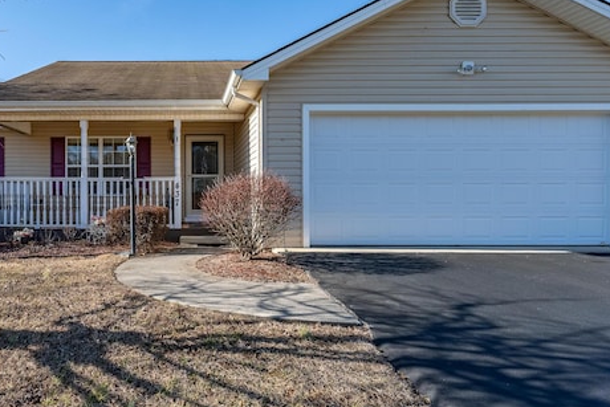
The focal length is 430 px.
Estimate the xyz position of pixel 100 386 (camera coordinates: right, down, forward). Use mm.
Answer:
(-1358, 1205, 2786)

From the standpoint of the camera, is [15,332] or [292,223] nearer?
[15,332]

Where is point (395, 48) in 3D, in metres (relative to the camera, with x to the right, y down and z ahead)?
(1.63, -2.84, 7.82)

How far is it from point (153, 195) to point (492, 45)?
7.58m

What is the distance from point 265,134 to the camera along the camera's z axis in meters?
7.53

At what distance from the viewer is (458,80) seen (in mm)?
7968

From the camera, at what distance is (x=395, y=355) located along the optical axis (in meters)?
3.49

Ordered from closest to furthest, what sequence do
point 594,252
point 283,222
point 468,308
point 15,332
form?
point 15,332 < point 468,308 < point 283,222 < point 594,252

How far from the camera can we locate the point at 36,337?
3.43 metres

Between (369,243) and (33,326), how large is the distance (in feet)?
18.8

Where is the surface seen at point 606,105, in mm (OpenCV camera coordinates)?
(5425, -1809, 8266)

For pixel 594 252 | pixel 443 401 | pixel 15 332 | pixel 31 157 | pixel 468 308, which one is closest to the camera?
pixel 443 401

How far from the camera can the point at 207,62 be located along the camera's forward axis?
13.9 m

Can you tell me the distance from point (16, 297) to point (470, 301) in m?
4.95

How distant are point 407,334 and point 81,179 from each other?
7.44m

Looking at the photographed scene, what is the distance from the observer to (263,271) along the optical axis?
5955 mm

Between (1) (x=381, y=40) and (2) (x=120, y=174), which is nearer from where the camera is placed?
(1) (x=381, y=40)

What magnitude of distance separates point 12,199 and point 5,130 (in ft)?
9.38

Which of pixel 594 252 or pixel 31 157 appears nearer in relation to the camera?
pixel 594 252

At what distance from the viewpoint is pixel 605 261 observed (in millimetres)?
7361

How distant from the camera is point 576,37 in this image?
8098 mm

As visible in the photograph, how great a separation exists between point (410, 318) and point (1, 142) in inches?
432

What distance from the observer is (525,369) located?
3.35m
